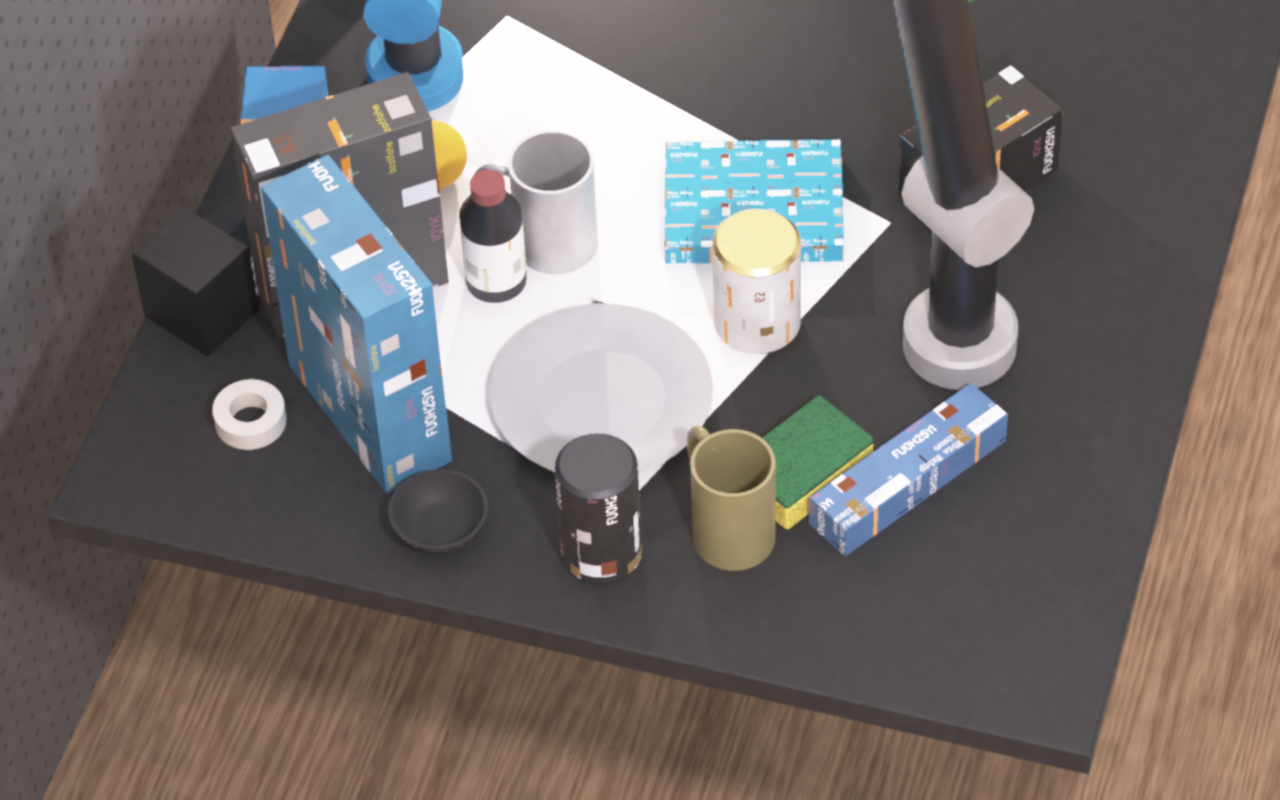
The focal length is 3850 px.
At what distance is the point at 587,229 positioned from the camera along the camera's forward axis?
330.4 centimetres

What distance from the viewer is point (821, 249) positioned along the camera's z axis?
10.878ft

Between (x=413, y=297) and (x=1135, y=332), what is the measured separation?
2.127 feet

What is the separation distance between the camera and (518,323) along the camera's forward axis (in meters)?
3.30

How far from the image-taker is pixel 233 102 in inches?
153.77

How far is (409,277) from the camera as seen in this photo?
3.03 m

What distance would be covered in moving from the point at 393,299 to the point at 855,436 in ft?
1.36

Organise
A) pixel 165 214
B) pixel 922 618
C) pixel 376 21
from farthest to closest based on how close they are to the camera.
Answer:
pixel 165 214
pixel 376 21
pixel 922 618

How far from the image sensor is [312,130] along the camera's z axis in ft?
10.36

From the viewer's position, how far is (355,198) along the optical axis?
121.43 inches

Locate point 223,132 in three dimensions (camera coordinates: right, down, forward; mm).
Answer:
(-422, -271, 3895)

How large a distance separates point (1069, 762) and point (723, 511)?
1.106ft

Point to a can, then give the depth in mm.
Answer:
(757, 281), 3188 mm

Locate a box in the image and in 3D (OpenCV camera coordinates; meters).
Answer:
(907, 469), at (0.218, 0.057, 3.140)

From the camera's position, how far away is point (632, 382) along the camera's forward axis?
324.7cm

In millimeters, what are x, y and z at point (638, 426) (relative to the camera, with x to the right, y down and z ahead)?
(-1, 22, 3218)

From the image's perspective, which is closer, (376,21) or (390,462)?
(390,462)

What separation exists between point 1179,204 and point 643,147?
1.557ft
